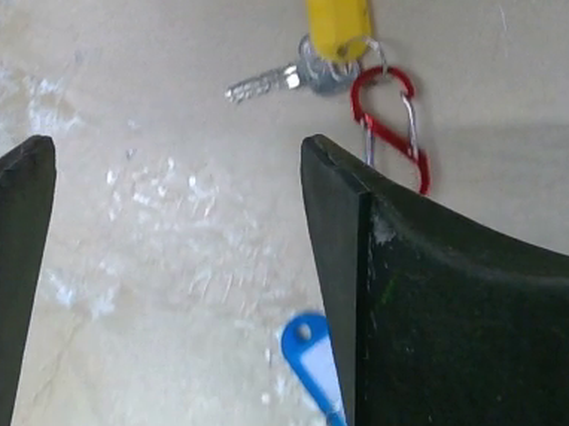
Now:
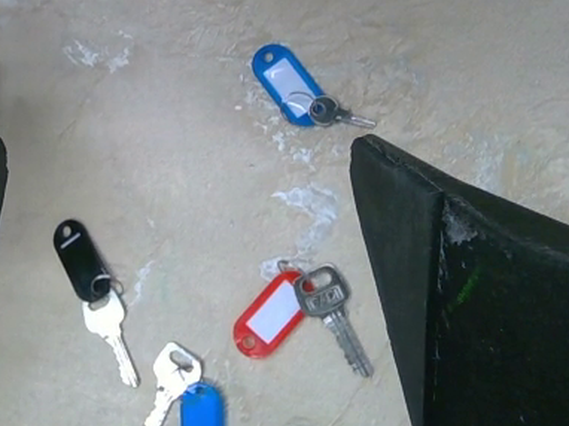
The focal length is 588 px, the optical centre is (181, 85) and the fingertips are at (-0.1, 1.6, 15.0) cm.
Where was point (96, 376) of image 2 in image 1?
out of view
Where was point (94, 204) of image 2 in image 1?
out of view
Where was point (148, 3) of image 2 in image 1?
[135, 228]
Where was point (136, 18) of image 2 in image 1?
[120, 247]
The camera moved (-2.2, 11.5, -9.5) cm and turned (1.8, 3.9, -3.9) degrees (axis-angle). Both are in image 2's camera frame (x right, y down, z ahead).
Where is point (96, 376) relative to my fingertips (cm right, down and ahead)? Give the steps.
Same point in image 1: out of view, so can't triangulate
Depth by eye ≈ 31.8 cm
Right of the camera ≈ -4.7 cm
Down from the camera ≈ 15.9 cm
From the fingertips = (right, down, depth) - fingertips = (-4.7, 15.9, 31.8) - (-0.1, 1.6, 15.0) = (-4.6, 14.3, 16.8) cm
If I closed now, would that point be between the fingertips? no
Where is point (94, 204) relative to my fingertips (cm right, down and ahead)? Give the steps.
Same point in image 1: out of view, so can't triangulate
Depth by eye ≈ 33.5 cm
Right of the camera = (x - centre x) × depth / focal length = (94 - 181) × 33.5 / 588 = -5.0 cm
Down from the camera = (y - centre y) × depth / focal length = (204 - 85) × 33.5 / 588 = 6.8 cm
From the fingertips = (right, down, depth) - fingertips = (-5.0, 6.8, 33.5) - (-0.1, 1.6, 15.0) = (-4.9, 5.2, 18.5) cm
If I closed now, would that point be between the fingertips? no
